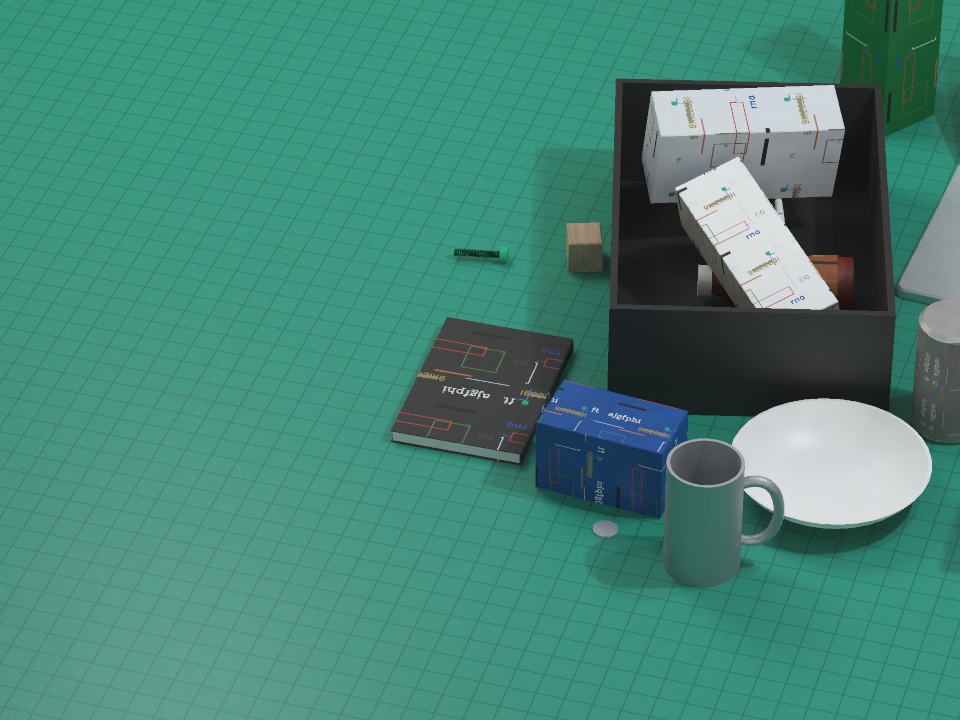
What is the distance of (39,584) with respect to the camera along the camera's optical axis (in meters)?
3.72

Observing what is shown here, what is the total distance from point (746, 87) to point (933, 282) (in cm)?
27.1

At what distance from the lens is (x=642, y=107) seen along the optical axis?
4.16 m

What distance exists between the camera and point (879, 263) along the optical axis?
13.082ft

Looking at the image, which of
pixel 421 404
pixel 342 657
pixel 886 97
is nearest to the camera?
pixel 342 657

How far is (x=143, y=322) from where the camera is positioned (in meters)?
4.03

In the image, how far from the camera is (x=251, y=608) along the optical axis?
3.70 m

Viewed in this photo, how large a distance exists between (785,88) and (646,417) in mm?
440

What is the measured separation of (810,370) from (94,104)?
0.87 metres

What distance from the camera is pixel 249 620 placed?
145.02 inches

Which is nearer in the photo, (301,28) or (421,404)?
(421,404)

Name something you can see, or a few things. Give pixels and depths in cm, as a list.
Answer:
- block (584, 247): 407.6 cm
- bolt (485, 253): 410.3 cm

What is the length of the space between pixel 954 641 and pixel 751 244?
48.1cm

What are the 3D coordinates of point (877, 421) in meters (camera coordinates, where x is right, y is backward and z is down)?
(0.363, -3.865, 0.056)

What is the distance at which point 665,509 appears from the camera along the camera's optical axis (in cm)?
370.5

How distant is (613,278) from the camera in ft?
12.74

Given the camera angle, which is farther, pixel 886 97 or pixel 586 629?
pixel 886 97

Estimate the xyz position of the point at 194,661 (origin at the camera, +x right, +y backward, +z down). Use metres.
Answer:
(-0.246, -3.640, 0.259)
